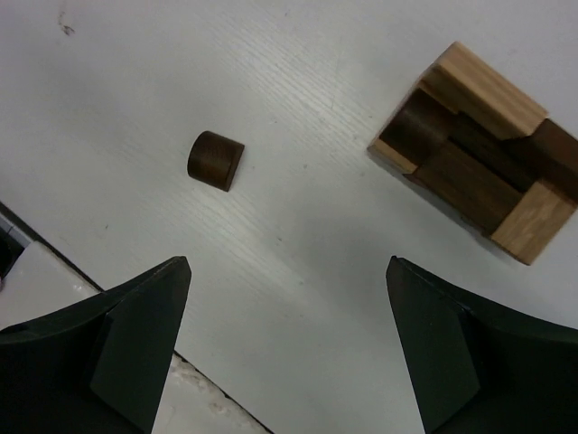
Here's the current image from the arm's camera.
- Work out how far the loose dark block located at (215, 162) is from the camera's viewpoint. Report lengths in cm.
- Roughly 23.5 cm.
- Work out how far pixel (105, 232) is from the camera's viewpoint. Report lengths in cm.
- Roughly 26.7 cm.
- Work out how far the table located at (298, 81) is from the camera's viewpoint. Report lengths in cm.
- Roughly 24.0 cm.
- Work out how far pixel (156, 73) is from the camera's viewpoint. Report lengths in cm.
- Roughly 24.9 cm.
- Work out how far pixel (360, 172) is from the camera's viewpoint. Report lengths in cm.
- Roughly 24.3 cm.
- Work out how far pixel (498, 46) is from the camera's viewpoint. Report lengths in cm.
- Roughly 22.5 cm.
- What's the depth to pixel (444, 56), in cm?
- Roughly 17.6 cm.
